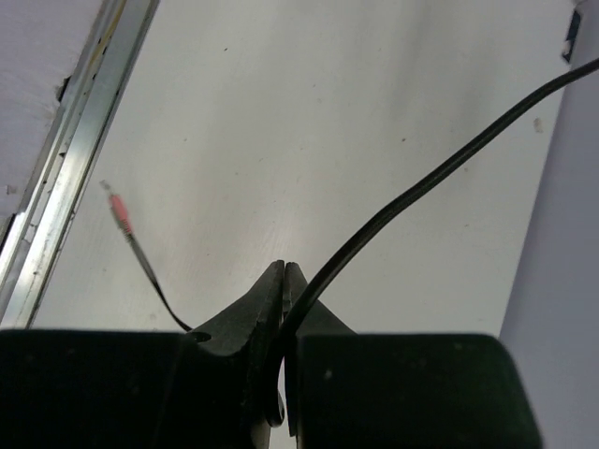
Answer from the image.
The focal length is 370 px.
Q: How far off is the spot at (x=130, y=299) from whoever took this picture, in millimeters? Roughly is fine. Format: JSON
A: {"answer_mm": 372}
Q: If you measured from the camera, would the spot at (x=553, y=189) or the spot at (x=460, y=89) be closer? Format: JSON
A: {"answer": "spot at (x=460, y=89)"}
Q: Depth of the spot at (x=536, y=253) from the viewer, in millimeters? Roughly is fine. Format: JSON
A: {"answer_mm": 673}
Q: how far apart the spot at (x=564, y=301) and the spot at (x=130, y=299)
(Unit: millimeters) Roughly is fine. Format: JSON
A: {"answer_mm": 666}
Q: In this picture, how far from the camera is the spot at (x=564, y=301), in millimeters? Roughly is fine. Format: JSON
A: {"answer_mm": 611}
